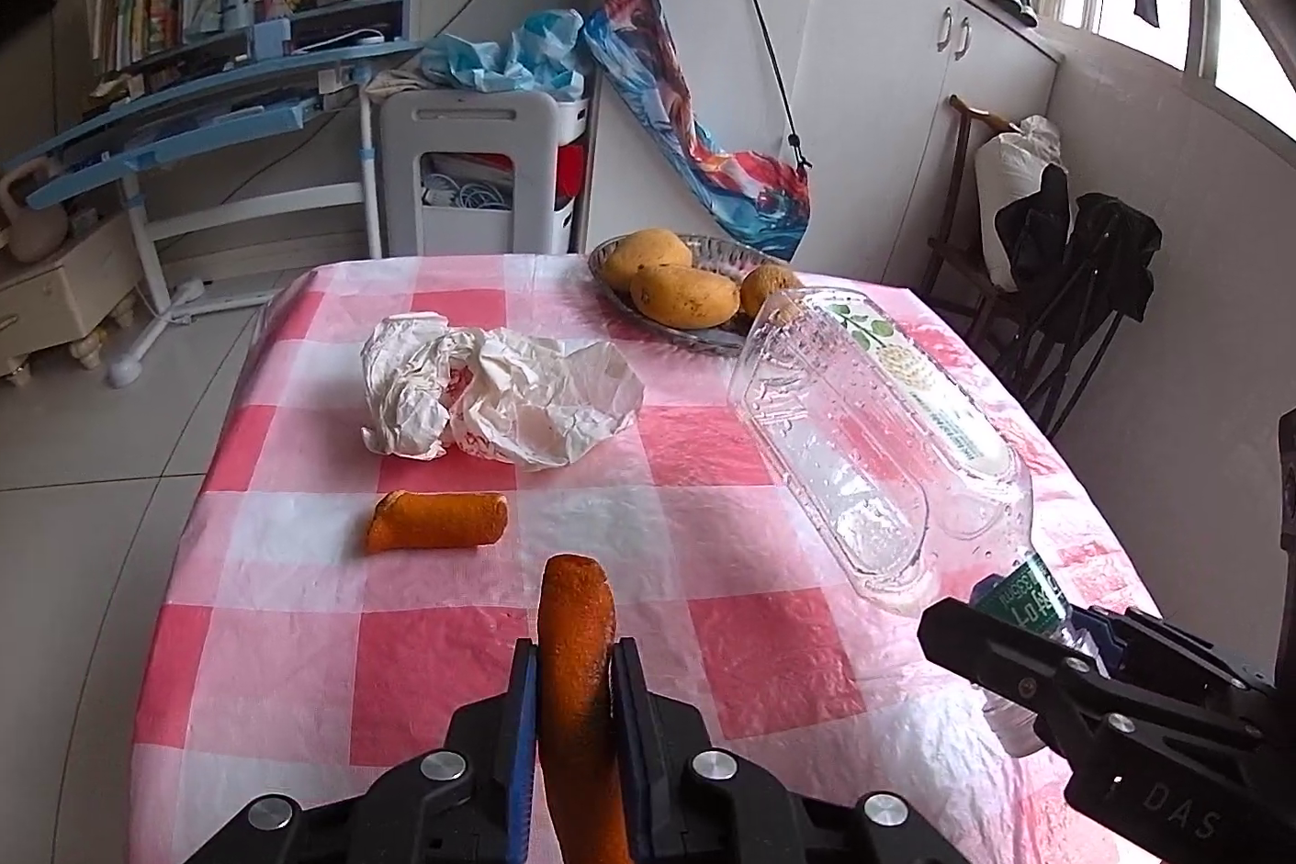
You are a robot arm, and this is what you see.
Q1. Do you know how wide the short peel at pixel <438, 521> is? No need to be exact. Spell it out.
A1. two centimetres

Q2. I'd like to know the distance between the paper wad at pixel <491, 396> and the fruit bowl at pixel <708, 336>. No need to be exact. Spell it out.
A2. fourteen centimetres

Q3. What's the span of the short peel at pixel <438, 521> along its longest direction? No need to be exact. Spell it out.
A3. five centimetres

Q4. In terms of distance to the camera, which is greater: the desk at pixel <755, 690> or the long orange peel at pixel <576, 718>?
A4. the desk

